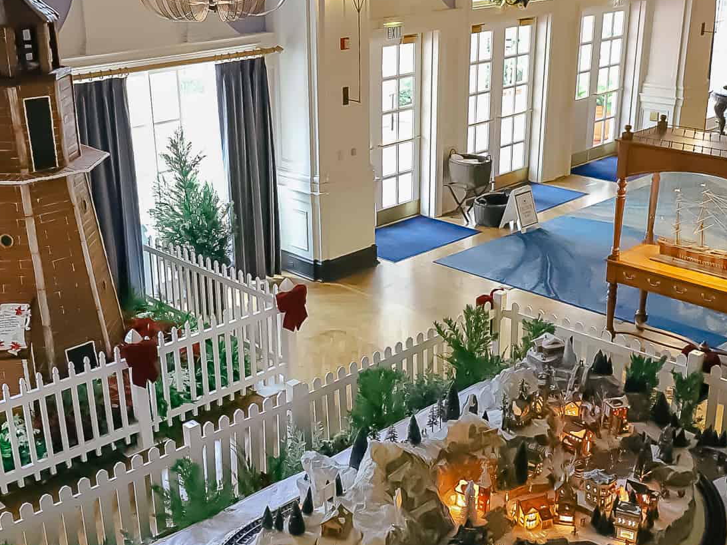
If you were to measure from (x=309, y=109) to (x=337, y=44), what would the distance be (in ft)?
2.19

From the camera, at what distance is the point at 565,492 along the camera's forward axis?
413 centimetres

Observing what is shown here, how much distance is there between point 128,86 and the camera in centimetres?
771

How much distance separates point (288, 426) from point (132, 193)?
317cm

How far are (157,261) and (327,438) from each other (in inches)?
115

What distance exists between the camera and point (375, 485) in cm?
369

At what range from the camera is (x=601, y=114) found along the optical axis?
43.2 feet

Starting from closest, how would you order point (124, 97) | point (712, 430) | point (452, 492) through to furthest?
point (452, 492), point (712, 430), point (124, 97)

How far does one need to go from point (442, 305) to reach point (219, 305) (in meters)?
2.35

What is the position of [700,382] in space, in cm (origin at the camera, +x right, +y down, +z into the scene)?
(196, 64, 528)

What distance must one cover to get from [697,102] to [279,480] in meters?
10.6

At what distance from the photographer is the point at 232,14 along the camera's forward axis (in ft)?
13.8

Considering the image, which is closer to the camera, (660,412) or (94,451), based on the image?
(660,412)

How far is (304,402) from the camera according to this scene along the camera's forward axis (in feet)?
17.3

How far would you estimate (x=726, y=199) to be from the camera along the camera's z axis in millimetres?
11029

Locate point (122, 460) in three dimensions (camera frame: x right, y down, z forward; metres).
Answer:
(-1.67, 1.30, 6.03)

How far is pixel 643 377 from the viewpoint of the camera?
513cm

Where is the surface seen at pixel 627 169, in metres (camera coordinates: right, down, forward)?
(2.16, -0.85, 7.44)

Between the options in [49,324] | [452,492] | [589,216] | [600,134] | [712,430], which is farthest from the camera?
[600,134]

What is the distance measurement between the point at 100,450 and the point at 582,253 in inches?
228

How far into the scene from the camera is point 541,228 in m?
10.5

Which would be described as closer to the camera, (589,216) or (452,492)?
(452,492)

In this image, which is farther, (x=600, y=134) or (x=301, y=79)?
(x=600, y=134)
